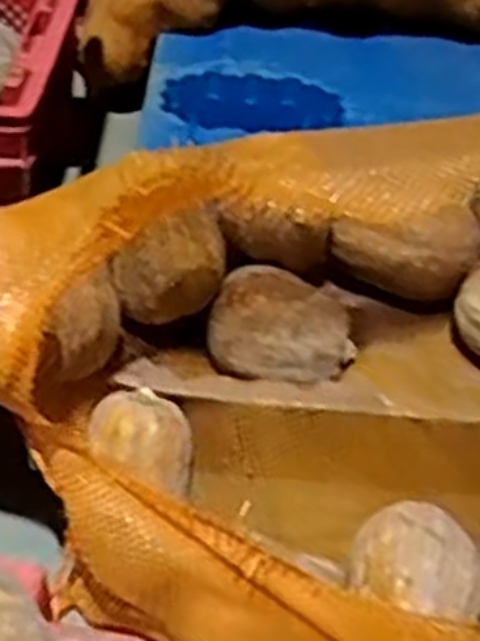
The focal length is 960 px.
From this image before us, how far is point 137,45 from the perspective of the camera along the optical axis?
135.0 cm

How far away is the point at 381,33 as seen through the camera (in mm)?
1380

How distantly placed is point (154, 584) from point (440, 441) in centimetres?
28.8

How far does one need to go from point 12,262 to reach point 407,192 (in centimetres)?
31.6

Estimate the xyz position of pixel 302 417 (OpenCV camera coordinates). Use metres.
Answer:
(0.054, 0.084, 0.878)

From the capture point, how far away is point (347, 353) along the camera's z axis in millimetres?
910

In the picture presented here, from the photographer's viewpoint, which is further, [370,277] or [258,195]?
[370,277]

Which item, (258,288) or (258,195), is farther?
(258,288)

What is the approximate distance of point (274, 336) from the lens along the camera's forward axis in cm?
87.7

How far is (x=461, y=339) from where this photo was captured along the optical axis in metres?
0.934

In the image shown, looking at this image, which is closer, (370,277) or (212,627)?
(212,627)

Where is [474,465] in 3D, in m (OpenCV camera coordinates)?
(0.208, 0.126, 0.907)

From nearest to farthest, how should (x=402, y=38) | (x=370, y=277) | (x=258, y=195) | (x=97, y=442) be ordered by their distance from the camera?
1. (x=258, y=195)
2. (x=97, y=442)
3. (x=370, y=277)
4. (x=402, y=38)

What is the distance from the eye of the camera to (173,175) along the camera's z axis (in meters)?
0.697

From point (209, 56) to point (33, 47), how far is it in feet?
1.227

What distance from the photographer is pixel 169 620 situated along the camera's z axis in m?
0.794

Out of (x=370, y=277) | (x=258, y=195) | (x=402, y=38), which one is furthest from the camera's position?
(x=402, y=38)

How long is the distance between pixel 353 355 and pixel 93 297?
0.839 feet

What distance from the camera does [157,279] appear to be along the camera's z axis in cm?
85.7

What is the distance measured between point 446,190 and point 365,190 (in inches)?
2.52

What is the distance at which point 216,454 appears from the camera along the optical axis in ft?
2.959

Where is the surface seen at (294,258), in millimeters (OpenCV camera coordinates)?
(51, -59, 908)

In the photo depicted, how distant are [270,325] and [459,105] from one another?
0.574 m
